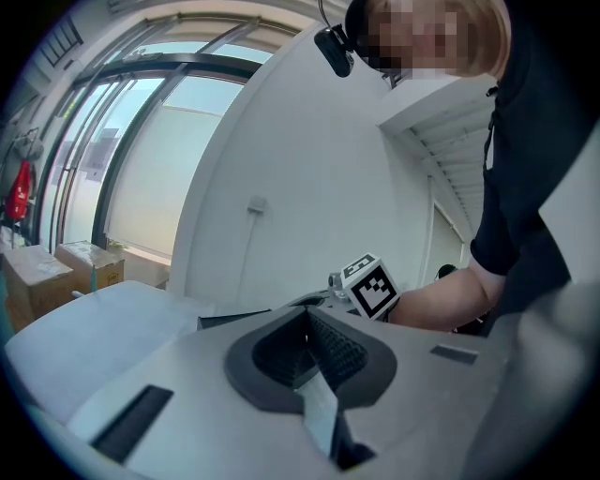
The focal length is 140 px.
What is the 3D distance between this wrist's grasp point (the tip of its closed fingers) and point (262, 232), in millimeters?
705

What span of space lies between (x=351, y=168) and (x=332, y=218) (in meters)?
0.43

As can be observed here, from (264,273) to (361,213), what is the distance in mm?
803

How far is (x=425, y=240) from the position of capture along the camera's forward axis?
1.45 metres

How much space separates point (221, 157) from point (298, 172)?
1.509 feet

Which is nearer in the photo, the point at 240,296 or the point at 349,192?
the point at 240,296

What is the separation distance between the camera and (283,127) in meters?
0.78

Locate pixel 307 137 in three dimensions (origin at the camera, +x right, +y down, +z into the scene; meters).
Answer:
(0.034, -0.688, 0.835)

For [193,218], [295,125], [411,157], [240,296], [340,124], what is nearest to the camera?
[193,218]

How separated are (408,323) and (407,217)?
1.46 m

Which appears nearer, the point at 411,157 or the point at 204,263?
the point at 204,263

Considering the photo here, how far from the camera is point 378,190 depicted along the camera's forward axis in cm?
108.1

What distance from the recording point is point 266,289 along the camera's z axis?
2.584ft

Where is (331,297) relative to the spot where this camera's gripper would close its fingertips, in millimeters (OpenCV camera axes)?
(40, 42, 109)

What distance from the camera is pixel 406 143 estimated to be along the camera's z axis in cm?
120.9

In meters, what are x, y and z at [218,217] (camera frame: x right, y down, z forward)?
(-0.439, -0.112, 0.682)

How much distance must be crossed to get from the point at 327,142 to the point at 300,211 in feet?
1.83

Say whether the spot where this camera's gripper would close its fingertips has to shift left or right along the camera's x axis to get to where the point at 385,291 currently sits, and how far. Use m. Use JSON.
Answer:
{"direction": "right", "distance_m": 0.107}

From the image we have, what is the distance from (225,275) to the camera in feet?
2.31

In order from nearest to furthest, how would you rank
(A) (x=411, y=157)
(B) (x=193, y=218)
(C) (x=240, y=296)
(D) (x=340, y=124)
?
(B) (x=193, y=218) < (C) (x=240, y=296) < (D) (x=340, y=124) < (A) (x=411, y=157)

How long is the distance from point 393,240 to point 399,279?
0.44 m

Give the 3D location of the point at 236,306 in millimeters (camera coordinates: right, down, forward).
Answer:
(-366, 376, 711)

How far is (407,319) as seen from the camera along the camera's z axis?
18.0 cm

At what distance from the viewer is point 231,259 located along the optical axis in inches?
28.09

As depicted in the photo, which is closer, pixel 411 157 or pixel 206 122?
pixel 206 122

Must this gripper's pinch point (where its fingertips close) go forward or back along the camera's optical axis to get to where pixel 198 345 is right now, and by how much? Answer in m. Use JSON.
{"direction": "back", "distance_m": 0.058}

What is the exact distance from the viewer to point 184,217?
59.9 centimetres
